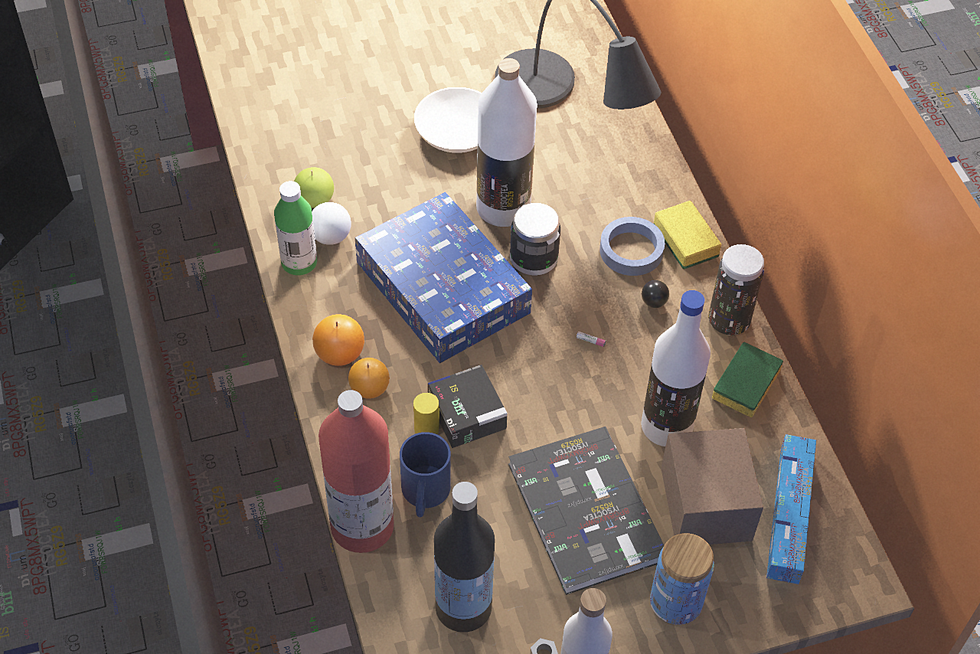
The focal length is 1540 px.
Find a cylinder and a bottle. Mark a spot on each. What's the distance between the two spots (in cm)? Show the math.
Cylinder: pixel (426, 413), depth ≈ 216.6 cm
Bottle: pixel (505, 145), depth ≈ 231.0 cm
Gap across the image ≈ 41.0 cm
Depth gap = 231.0 - 216.6 = 14.4 cm
Distance = √(gap across the image² + depth gap²) = √(41.0² + 14.4²) = 43.5 cm
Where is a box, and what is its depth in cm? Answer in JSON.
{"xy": [792, 509], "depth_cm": 211.9}
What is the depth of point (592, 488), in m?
2.15
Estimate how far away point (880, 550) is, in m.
2.13
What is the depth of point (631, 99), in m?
2.31
